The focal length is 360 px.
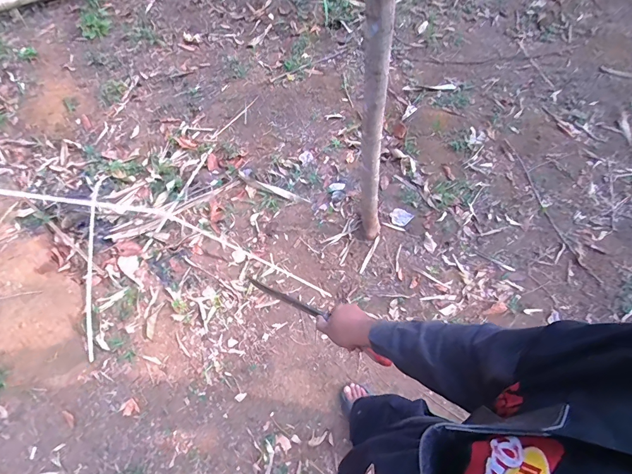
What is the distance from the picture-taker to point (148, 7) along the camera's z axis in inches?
90.64

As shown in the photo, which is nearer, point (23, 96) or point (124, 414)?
point (124, 414)

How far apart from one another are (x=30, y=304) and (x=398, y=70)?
204.3cm

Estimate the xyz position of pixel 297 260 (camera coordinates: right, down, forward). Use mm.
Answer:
(-82, 101, 1590)

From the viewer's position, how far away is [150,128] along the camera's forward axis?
1908 mm

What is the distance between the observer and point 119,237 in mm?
1618

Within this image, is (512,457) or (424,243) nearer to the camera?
(512,457)

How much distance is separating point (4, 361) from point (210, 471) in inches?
35.78

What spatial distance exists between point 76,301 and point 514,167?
1.956m

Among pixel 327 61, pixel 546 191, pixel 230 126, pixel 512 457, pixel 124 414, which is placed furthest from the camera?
pixel 327 61

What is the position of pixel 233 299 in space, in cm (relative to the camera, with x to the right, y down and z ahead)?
(-34.3, 25.9, 151.0)

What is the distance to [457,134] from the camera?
1.777 m

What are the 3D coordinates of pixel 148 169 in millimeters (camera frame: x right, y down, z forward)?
(-821, -329, 1775)

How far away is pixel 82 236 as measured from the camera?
1591 millimetres

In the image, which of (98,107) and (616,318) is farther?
(98,107)

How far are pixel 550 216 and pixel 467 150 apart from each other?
46.4cm

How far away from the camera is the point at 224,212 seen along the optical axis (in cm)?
169.0

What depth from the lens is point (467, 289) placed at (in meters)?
1.474

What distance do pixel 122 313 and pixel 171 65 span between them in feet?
4.789

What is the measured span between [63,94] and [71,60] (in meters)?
0.287

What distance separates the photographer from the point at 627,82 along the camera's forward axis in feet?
5.174

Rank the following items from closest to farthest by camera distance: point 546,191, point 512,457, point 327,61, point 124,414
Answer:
1. point 512,457
2. point 124,414
3. point 546,191
4. point 327,61

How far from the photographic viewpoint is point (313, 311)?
70.1 cm
